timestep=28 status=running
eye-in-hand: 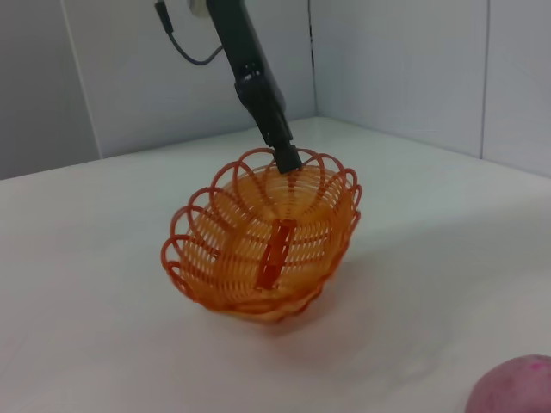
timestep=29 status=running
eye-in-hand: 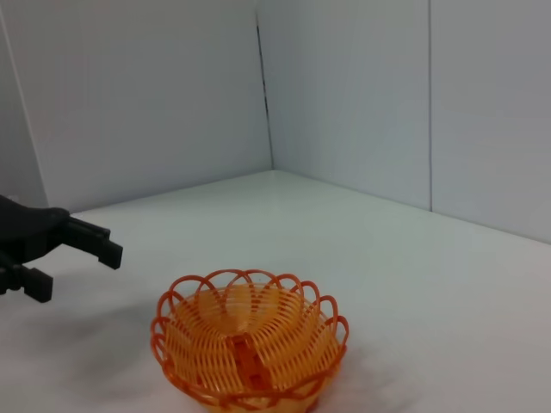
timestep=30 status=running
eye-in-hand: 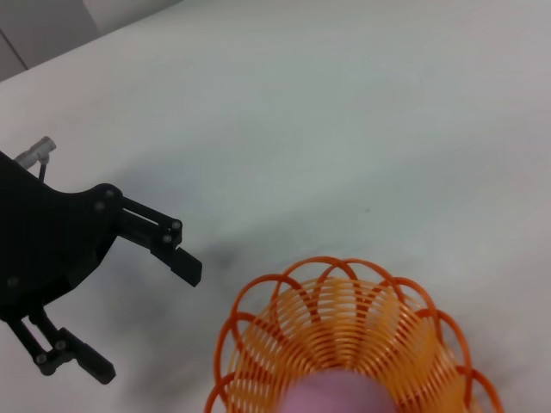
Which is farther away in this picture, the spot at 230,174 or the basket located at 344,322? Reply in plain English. That would be the spot at 230,174.
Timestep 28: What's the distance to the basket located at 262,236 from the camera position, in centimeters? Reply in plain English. Close to 40.5 cm.
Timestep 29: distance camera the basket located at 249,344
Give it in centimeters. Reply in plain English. Roughly 38.8 cm.
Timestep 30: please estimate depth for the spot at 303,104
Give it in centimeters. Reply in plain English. 44.9 cm or so.
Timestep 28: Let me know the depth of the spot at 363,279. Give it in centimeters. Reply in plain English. That's 40.7 cm.
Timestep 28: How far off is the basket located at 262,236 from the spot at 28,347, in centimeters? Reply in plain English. roughly 18.1 cm
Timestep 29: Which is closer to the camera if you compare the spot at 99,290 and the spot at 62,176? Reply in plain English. That's the spot at 99,290.
